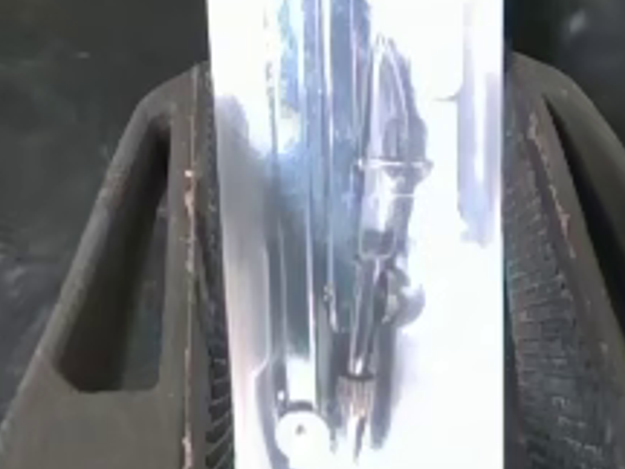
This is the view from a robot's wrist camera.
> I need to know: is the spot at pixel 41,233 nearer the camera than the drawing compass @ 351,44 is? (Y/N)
N
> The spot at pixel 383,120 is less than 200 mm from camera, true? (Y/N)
Y
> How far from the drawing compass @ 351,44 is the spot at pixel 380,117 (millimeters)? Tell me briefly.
Roughly 9 mm in a straight line.
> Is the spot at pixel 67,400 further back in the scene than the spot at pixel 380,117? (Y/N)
N
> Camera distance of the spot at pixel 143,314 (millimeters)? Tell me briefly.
Roughly 92 mm from the viewpoint.
